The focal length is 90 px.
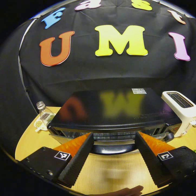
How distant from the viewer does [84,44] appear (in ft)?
1.471

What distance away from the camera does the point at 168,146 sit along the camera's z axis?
6.4cm

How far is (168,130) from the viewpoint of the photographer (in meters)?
0.129

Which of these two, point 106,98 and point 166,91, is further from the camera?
point 166,91

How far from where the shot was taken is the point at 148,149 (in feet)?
0.236

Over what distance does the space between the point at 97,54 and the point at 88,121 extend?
0.459 m

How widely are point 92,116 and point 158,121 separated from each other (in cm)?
13.9

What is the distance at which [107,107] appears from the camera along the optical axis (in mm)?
207

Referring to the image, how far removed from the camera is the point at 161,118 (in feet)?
0.464

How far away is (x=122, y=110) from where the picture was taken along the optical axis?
19.0 centimetres

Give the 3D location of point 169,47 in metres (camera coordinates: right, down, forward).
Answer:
(0.453, -0.408, 0.336)

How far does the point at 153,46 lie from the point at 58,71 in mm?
657

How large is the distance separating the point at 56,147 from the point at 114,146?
10.6cm

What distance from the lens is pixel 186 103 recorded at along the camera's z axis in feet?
0.659

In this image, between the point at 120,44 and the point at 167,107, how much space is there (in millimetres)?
476

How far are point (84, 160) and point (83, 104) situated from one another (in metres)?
0.168

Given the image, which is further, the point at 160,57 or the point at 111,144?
the point at 160,57

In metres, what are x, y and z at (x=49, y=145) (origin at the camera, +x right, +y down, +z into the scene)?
(-0.245, 0.240, 0.306)

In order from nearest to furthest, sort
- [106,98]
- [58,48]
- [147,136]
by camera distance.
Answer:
1. [147,136]
2. [106,98]
3. [58,48]

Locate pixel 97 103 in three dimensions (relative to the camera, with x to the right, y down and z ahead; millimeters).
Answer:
(-2, 18, 231)

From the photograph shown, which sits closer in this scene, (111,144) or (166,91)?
(111,144)

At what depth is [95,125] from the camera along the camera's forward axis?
0.160 meters

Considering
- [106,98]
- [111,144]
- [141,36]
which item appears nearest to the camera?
[111,144]
